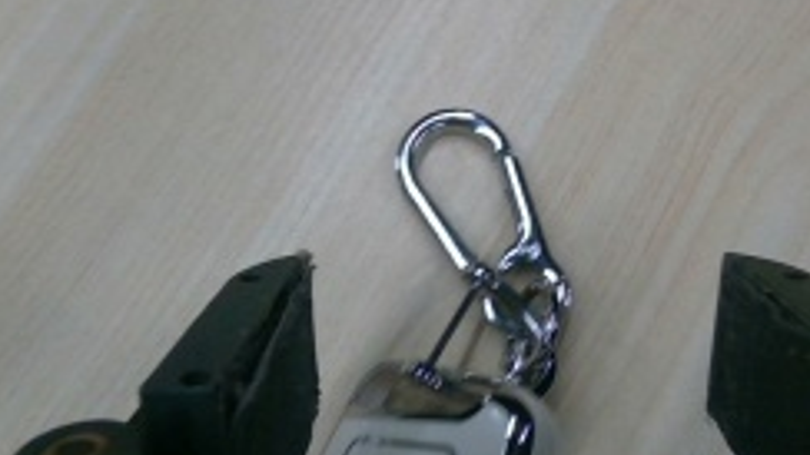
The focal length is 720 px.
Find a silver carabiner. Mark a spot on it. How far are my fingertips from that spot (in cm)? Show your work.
Where the fingertips would meet: pixel (519, 300), depth ≈ 11.4 cm
Silver carabiner: pixel (522, 310), depth ≈ 13.0 cm
Forward = object depth - fingertip depth = 13.0 - 11.4 = 1.6 cm
Right of the fingertips ≈ 0.2 cm
Down from the fingertips ≈ 0.3 cm
Total distance = sqrt(forward^2 + right^2 + down^2) = sqrt(1.6^2 + 0.2^2 + 0.3^2) = 1.6 cm
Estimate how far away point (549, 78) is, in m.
0.14
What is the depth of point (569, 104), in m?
0.14
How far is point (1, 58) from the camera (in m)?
0.14
